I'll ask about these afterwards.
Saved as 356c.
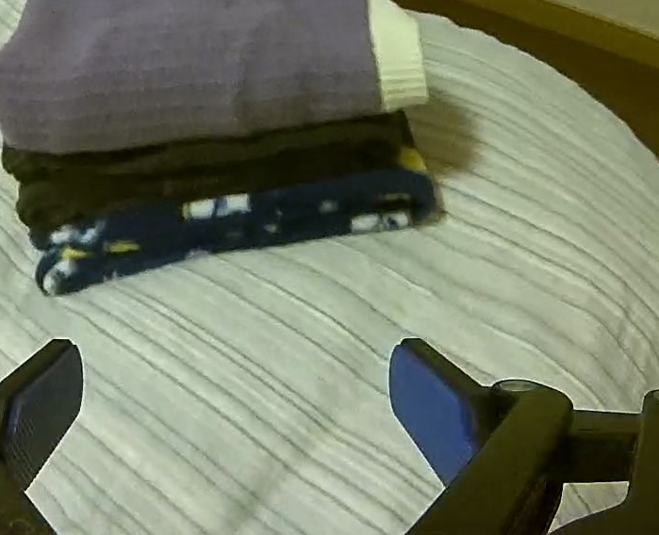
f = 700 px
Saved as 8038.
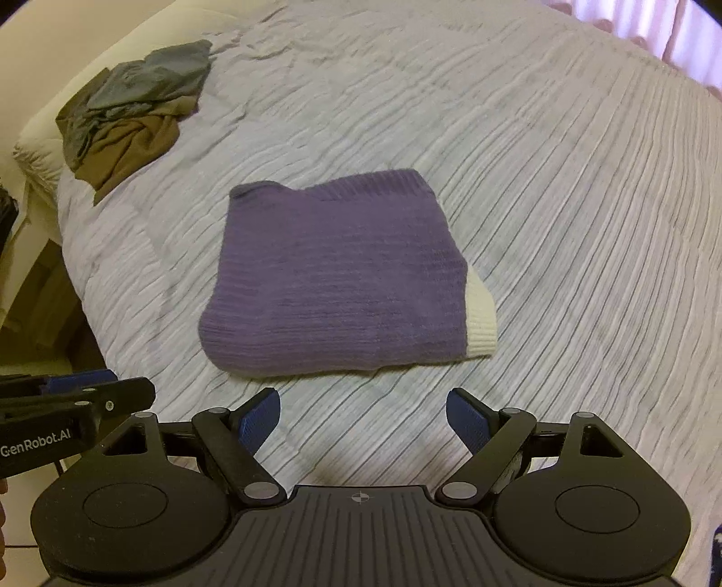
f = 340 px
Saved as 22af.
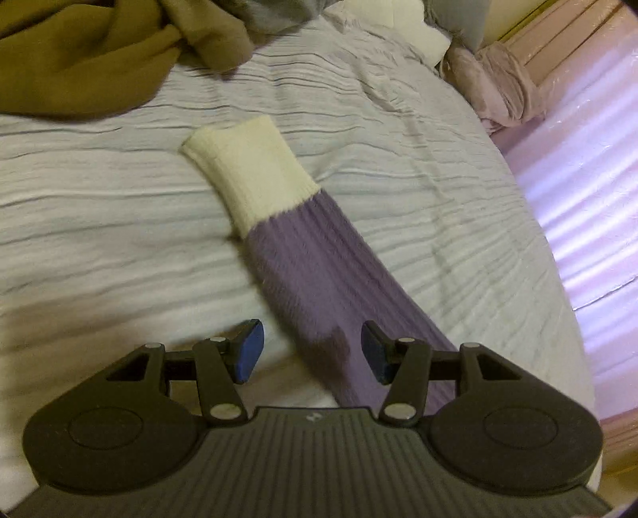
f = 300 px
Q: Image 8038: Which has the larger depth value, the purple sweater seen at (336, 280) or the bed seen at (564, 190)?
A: bed
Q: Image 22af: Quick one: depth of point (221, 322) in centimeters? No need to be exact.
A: 14
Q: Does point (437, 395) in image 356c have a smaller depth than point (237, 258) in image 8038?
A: yes
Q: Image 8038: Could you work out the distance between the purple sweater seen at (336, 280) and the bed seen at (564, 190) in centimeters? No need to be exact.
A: 30
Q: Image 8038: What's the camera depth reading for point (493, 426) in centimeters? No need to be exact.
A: 9
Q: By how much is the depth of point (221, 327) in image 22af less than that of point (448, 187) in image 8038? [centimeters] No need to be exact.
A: 22
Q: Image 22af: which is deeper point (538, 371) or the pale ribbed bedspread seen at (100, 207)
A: point (538, 371)
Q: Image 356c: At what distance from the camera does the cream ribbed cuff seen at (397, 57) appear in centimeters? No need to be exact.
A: 48
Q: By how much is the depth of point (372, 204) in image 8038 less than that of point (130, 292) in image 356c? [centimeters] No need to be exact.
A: 14
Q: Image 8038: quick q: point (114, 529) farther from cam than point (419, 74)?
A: no
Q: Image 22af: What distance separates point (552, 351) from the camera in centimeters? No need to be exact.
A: 42
